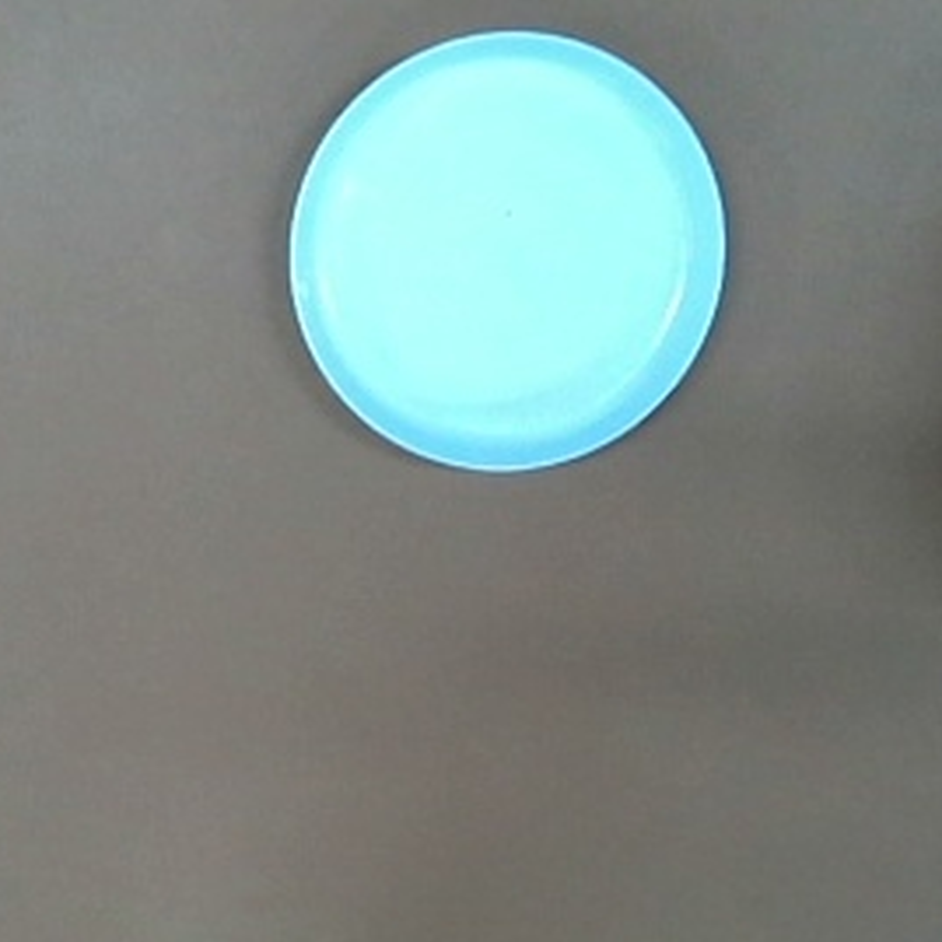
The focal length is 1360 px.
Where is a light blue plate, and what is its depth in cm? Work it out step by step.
Location: (509, 211)
Edges: (507, 33), (507, 471)
Size in the image = 471 - 33 = 438 px
Real size ≈ 18.5 cm
Depth = focal length * real size / size in the image = 1360 * 18.5 / 438 = 57.4 cm
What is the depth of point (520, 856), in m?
0.66
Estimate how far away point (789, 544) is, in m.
0.62
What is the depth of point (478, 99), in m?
0.58
